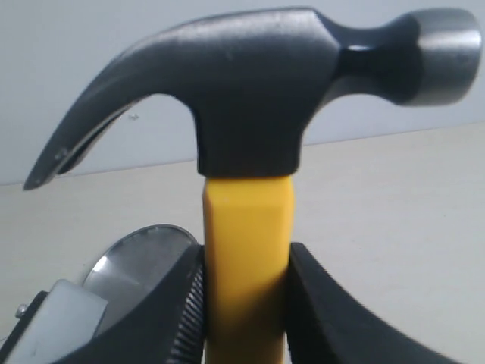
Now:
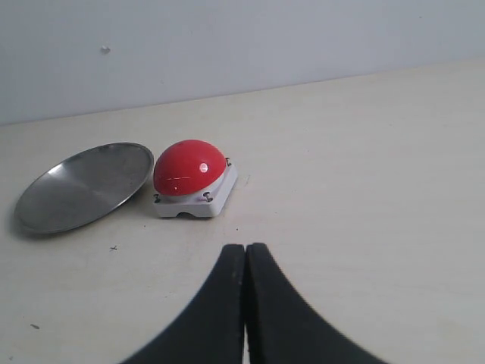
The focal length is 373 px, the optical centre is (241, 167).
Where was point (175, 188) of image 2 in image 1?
hidden
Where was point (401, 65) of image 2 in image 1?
[447, 124]
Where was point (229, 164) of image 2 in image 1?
hidden
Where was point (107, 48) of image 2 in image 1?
[136, 116]
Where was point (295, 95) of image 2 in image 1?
[335, 160]
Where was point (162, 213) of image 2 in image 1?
hidden
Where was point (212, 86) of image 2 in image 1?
hidden
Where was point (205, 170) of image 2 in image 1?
hidden
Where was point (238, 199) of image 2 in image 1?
hidden
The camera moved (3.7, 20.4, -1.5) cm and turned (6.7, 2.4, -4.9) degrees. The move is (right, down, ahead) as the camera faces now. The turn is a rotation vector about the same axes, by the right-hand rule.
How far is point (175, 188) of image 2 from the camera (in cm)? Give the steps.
In image 1: hidden, so can't triangulate
Depth ≈ 43.5 cm
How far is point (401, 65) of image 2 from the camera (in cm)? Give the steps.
In image 1: (447, 124)
Lens distortion: small
With the camera's turn undone = (447, 124) rotated by (-6.7, -2.4, 4.9) degrees = (427, 185)
Parallax in y = 185 - 65 = 120 px
Pixels from centre = 185 - 167 = 18 px
Depth = (focal length · move down - pixels from centre · move ahead) / parallax = (373 · 20.4 - 18 · (-1.5)) / 120 = (7609.2 - (-27)) / 120 = 7636.2 / 120 = 63.6 cm
